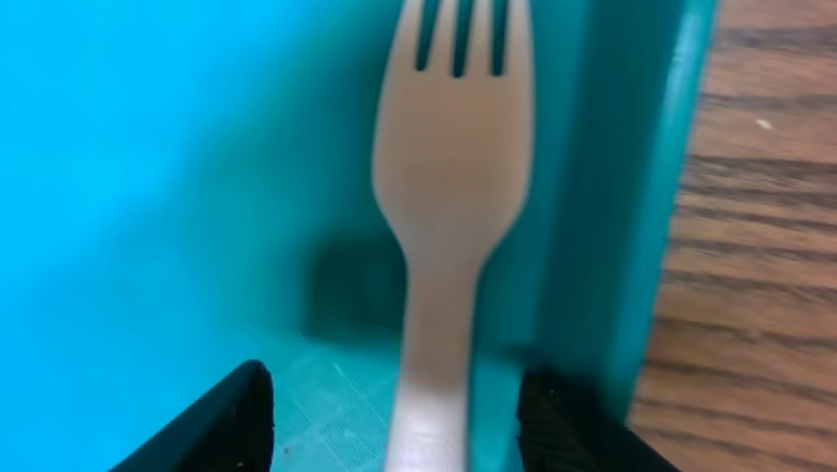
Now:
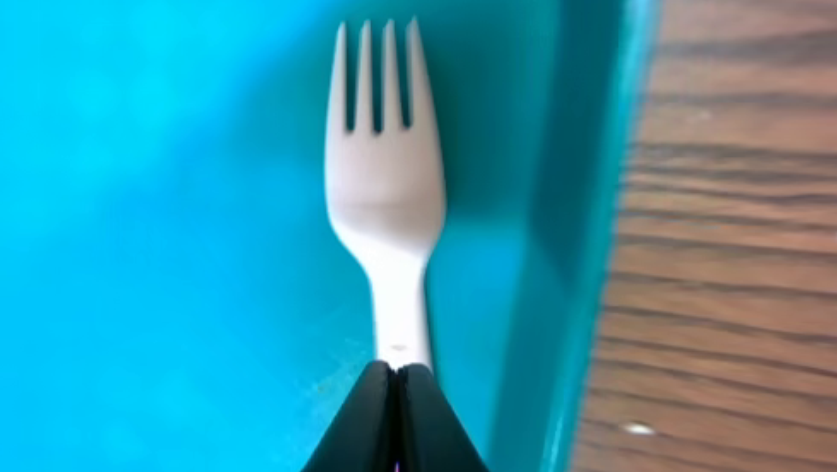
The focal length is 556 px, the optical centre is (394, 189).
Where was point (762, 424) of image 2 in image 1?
out of view
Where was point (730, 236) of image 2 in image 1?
[800, 276]
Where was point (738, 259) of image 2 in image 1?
[811, 304]
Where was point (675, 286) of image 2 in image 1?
[730, 337]
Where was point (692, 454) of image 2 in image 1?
out of view
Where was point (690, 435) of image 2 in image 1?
out of view
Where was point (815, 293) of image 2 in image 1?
out of view
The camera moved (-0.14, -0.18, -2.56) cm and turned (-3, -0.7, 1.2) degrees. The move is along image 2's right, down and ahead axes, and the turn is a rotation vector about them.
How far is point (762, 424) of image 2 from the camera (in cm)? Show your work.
Match in image 1: out of view, so can't triangulate
Depth by eye: about 12.9 cm
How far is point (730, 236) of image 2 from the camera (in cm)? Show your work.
Match in image 1: (800, 276)
Lens distortion: small
Without the rotation = (800, 276) rotated by (3, 0.7, -1.2) degrees = (809, 238)
Disparity in x = 809 - 730 = 79 px
Pixels from centre = 809 - 394 = 415 px
Depth = (focal length * move right - pixels from centre * move ahead) / disparity = (556 * (-0.14) - 415 * (-2.56)) / 79 = (-77.84 - (-1062.4)) / 79 = 984.56 / 79 = 12.5 cm
